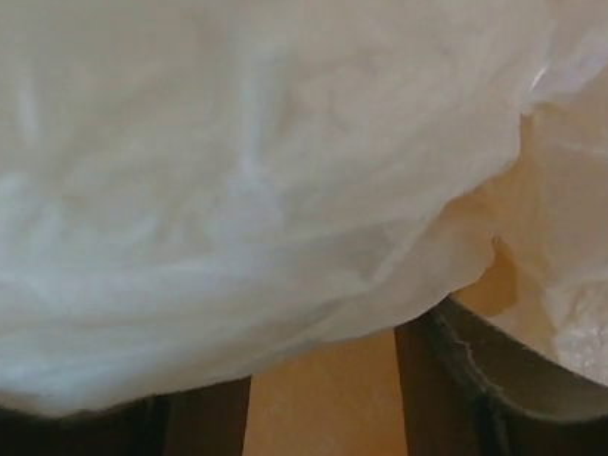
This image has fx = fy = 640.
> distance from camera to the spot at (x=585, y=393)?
about 0.072 metres
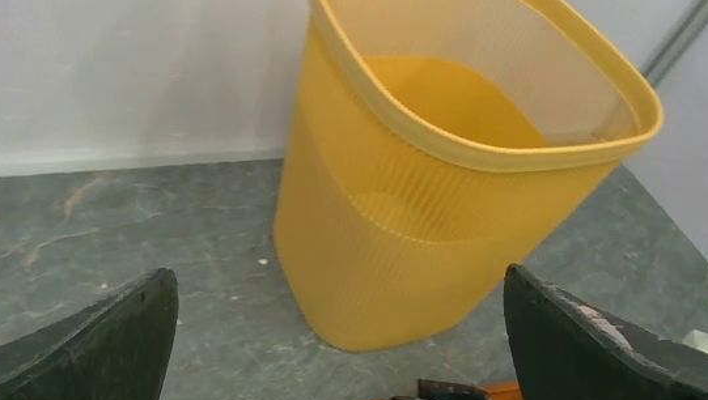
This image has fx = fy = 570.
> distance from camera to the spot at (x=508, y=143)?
about 0.570 metres
